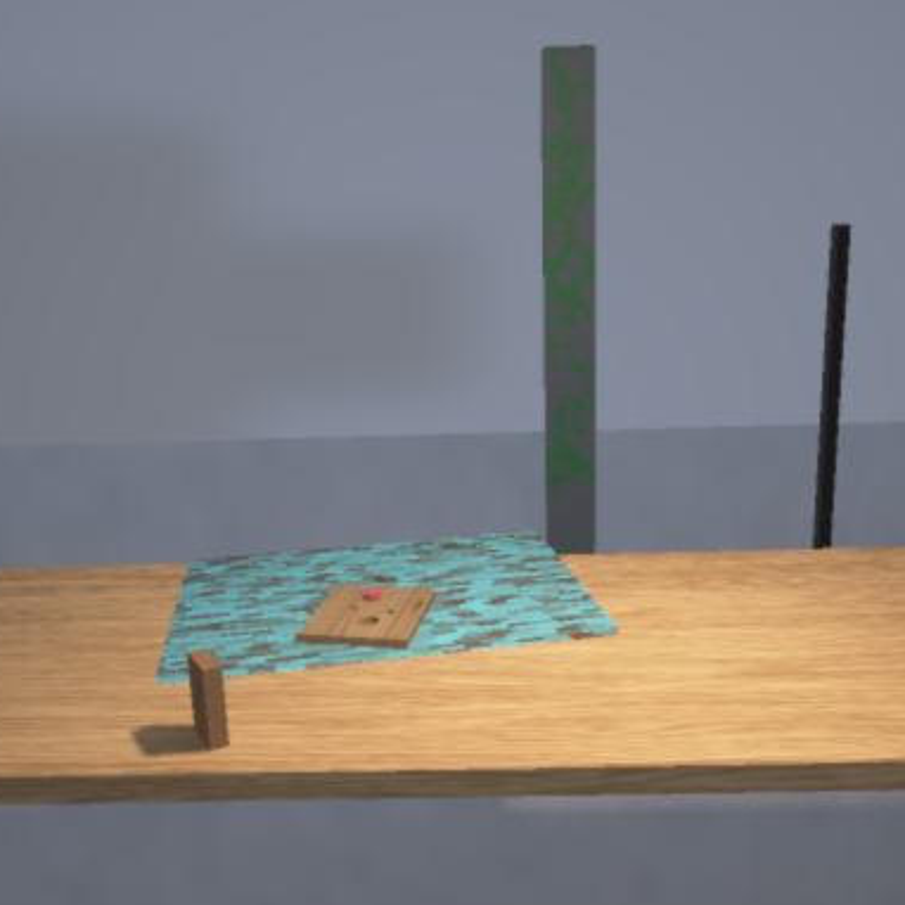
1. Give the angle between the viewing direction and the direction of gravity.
77 deg
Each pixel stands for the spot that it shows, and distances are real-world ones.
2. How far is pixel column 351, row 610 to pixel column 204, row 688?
29.2 centimeters
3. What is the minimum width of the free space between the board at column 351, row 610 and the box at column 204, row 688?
17.4 centimeters
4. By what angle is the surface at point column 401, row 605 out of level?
1 deg
